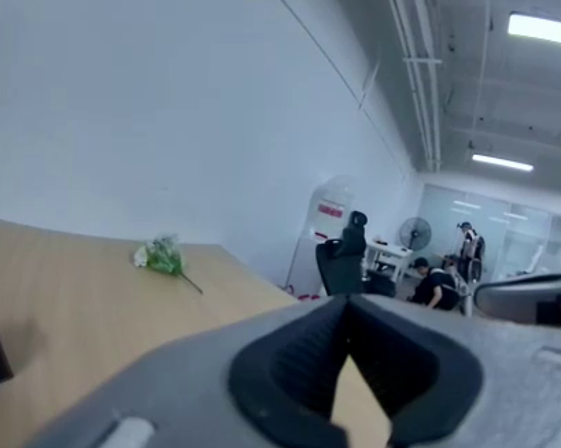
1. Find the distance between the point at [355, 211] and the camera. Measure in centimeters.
About 224.8 centimeters.
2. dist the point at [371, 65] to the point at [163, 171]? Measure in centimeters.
About 214.4 centimeters.
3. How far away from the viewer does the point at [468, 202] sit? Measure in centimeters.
About 319.7 centimeters.
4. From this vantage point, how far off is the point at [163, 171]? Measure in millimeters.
About 840 millimeters.
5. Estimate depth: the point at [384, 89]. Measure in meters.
About 1.966 meters.
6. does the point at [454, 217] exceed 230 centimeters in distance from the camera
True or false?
True.
